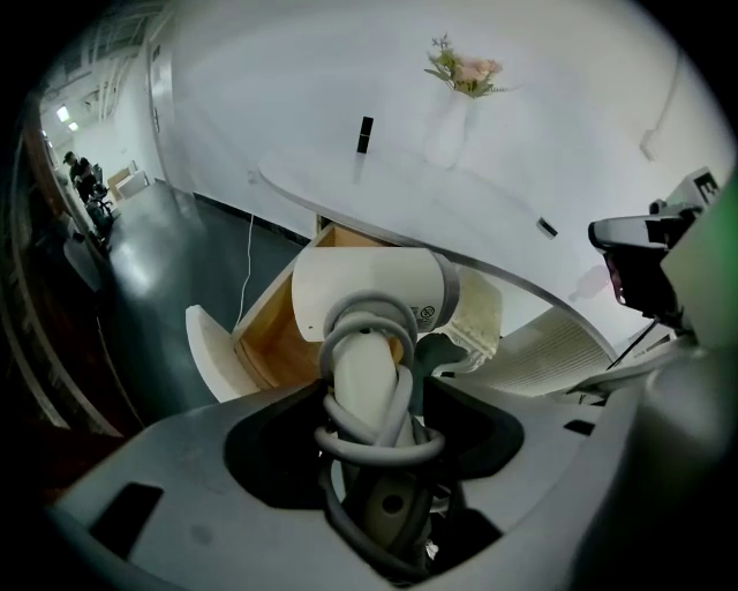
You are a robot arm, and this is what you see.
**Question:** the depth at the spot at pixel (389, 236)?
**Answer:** about 14.8 cm

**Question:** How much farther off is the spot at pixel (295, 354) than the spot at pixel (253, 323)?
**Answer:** about 7.7 cm

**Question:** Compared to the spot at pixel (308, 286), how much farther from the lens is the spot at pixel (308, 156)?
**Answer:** about 13.2 cm

